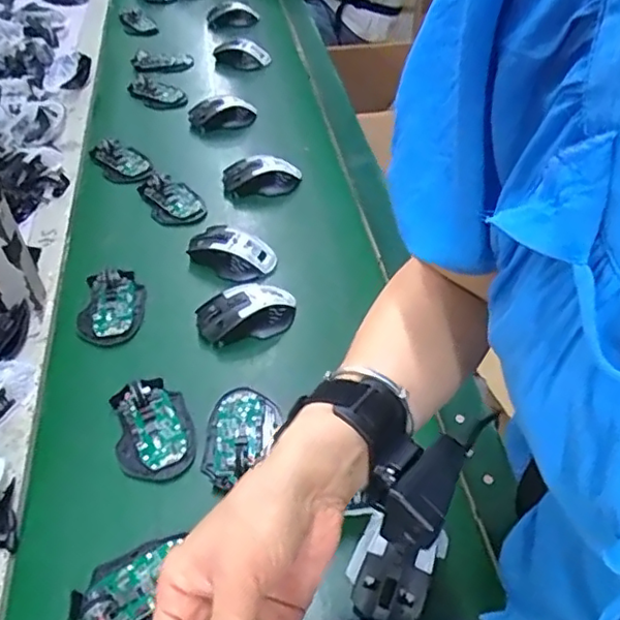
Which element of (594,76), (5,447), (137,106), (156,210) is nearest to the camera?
(594,76)

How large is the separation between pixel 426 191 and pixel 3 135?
2.621 ft

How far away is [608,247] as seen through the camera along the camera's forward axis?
212 millimetres

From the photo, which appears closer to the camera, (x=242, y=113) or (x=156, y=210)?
(x=156, y=210)

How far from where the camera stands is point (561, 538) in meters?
0.40

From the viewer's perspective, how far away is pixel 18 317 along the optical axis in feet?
2.21

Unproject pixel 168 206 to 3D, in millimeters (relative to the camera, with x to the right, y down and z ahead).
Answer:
(-198, -146, 852)

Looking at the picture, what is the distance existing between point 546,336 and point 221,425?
1.352 ft

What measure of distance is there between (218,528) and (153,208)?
2.170 feet

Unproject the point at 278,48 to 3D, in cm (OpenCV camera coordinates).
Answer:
(-6.7, -55.9, 129.7)

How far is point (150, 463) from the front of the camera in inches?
22.58

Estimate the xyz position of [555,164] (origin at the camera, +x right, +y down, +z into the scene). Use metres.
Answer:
(0.085, -0.051, 0.212)

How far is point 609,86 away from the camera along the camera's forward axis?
0.20 meters

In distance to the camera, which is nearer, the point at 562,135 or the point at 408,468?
the point at 562,135

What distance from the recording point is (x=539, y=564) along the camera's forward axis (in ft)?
1.41

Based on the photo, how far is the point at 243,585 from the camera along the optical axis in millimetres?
263

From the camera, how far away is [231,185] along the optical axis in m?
0.88

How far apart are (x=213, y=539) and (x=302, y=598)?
2.48 inches

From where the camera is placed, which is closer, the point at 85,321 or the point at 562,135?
the point at 562,135

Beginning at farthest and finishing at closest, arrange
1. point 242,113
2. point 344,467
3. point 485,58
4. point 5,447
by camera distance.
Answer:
1. point 242,113
2. point 5,447
3. point 344,467
4. point 485,58

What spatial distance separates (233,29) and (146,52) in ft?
0.74

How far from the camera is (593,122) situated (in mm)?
207

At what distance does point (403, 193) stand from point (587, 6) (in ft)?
0.43
